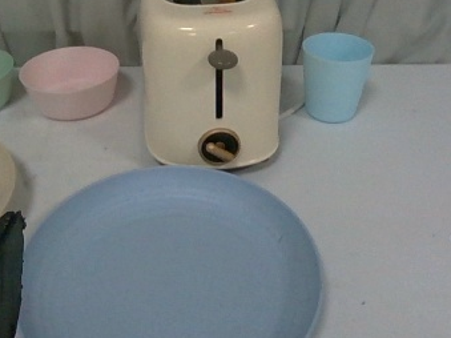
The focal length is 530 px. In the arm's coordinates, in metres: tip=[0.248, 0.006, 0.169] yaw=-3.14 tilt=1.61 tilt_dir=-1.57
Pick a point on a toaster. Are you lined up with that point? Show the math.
Toaster: pixel (209, 91)
Where the gripper would land if lowered vertically: below the image
Gap right in the image ~ 0.015 m
Gap up in the image ~ 0.342 m
Image right, in the arm's axes = (cos(yaw), sin(yaw)) = (cos(-3.14), sin(-3.14)) = (-1.000, -0.002)
Image up, in the arm's axes = (-sin(yaw), cos(yaw)) = (0.002, -1.000)
Move = gap right * image right + gap up * image up = 0.015 * (-1.000, -0.002) + 0.342 * (0.002, -1.000) = (-0.014, -0.342) m
New position = tip + move = (0.248, 0.006) + (-0.014, -0.342) = (0.234, -0.336) m
Length of the move = sqrt((-0.014)**2 + (-0.342)**2) = 0.342 m
Lined up (within 0.02 m)? 0.342 >= 0.02, so no
